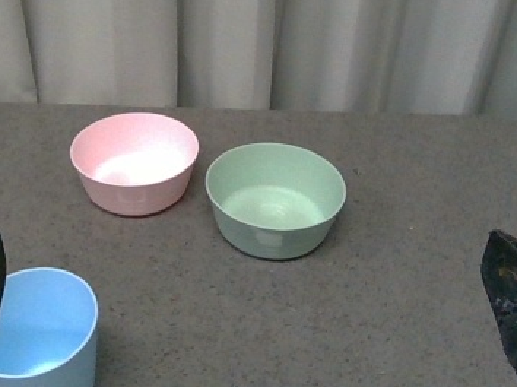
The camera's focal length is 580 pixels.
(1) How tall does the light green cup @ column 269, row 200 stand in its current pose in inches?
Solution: Its top is 1.8 inches up.
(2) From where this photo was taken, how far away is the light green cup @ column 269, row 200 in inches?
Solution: Depth: 21.3 inches.
